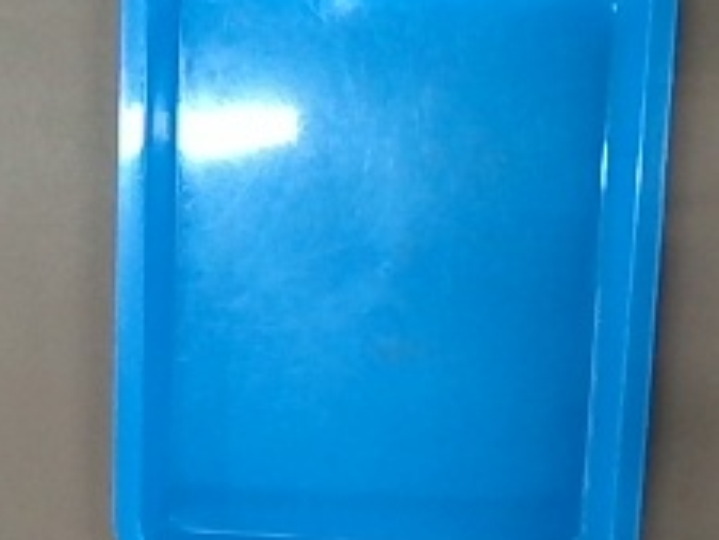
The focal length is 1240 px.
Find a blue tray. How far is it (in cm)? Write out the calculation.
Location: (394, 126)
Edges: (119, 249), (655, 270)
Size in pixels = sqrt((655 - 119)^2 + (270 - 249)^2) = 536 px
Physical size ≈ 26.3 cm
Distance = focal length * physical size / size in pixels = 1240 * 26.3 / 536 = 60.8 cm
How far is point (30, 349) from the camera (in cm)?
64.4
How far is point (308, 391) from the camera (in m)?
0.64
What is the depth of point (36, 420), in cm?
65.0
